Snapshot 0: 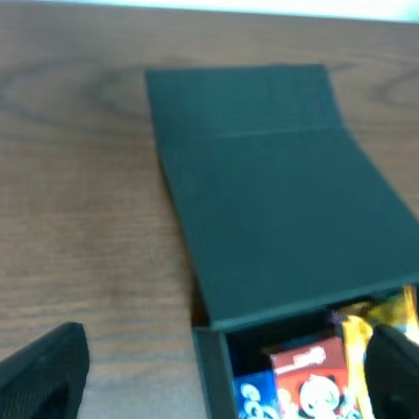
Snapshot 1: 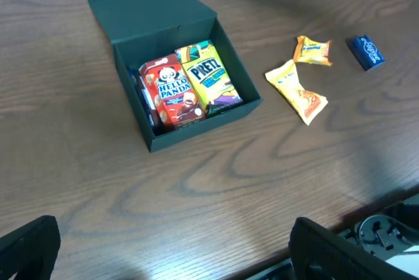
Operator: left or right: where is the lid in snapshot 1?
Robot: left
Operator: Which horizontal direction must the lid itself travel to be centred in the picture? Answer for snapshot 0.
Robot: left
